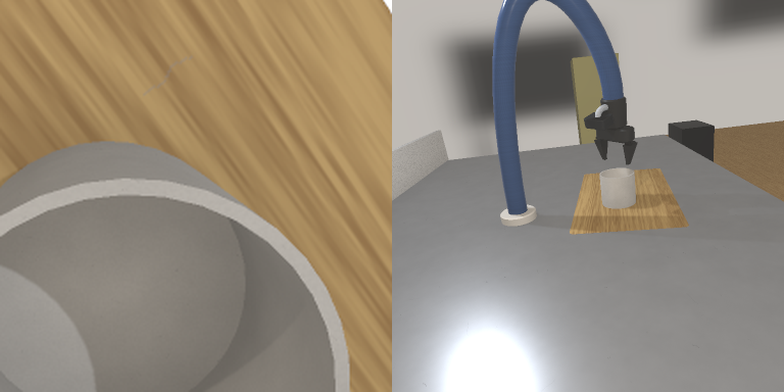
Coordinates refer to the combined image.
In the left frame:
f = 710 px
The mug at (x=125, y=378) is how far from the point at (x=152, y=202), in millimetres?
Straight line: 56 millimetres.

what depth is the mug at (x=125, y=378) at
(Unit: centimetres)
It's about 21.7 centimetres away.

